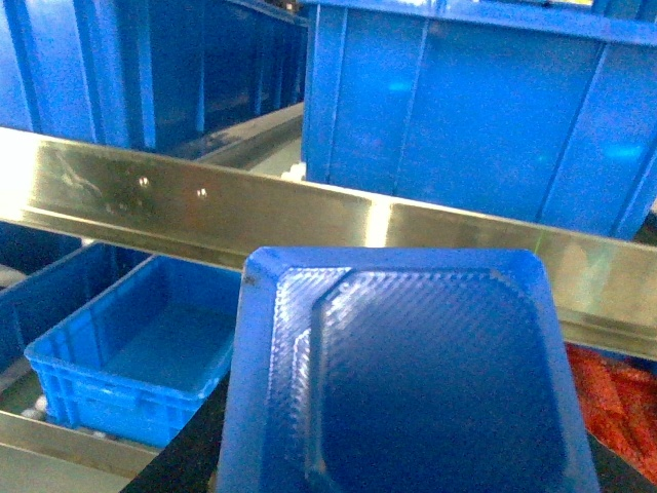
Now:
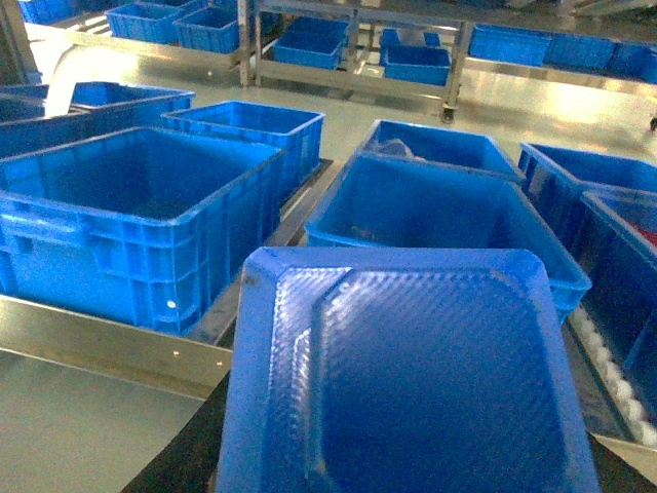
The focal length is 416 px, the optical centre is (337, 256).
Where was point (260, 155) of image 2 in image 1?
hidden
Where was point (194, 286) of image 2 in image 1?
hidden
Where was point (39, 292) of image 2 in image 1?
[97, 426]
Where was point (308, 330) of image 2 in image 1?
moved
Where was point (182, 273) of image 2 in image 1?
hidden
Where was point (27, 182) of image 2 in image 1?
[83, 331]
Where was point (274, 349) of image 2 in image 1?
moved
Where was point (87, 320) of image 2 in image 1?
[134, 451]
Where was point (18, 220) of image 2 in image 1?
[87, 388]
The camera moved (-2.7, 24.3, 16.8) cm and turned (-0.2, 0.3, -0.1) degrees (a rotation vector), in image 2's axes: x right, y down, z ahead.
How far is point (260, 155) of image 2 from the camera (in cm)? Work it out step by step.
Match in image 1: hidden, so can't triangulate
Depth ≈ 82.0 cm
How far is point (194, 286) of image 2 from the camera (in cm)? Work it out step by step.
Match in image 1: hidden, so can't triangulate
Depth ≈ 53.2 cm
